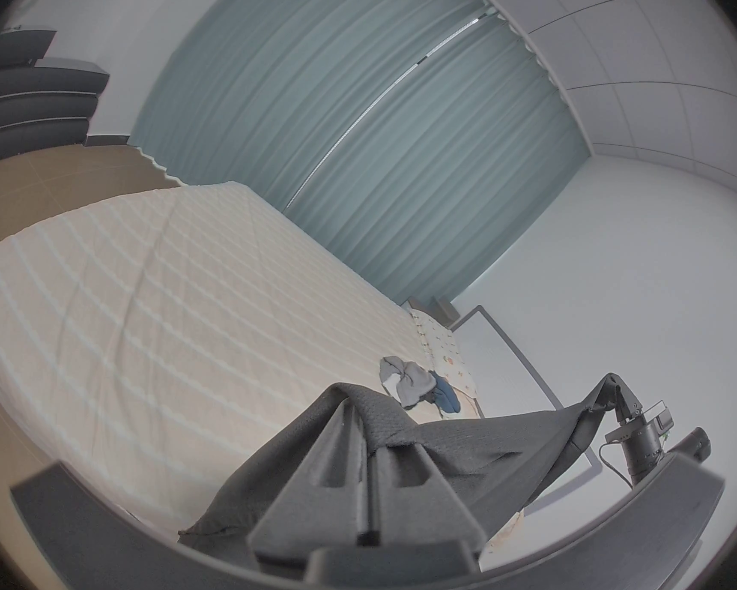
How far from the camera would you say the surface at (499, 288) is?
174 cm
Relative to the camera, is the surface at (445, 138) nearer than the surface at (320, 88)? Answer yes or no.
No
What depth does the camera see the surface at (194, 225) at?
63 cm
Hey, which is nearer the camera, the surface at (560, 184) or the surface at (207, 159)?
The surface at (207, 159)
